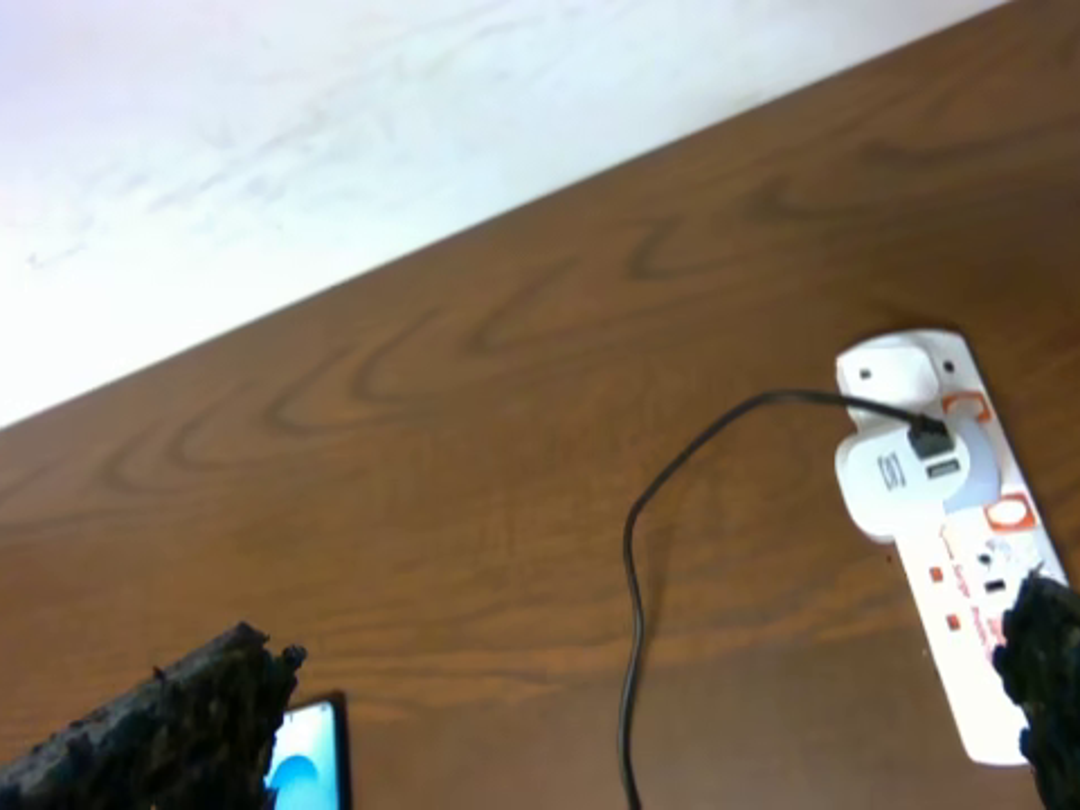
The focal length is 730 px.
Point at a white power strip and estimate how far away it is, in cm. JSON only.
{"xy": [941, 505], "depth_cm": 32.4}
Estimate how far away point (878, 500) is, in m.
0.334
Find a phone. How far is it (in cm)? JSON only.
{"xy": [307, 777], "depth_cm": 46.1}
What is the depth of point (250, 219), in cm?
53.3
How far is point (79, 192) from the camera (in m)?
0.486
